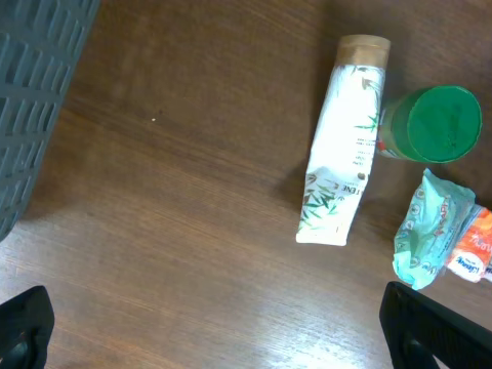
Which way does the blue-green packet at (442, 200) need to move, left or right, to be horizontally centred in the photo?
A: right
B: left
B
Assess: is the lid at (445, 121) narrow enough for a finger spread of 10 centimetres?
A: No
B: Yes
B
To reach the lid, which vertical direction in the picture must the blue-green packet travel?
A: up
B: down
A
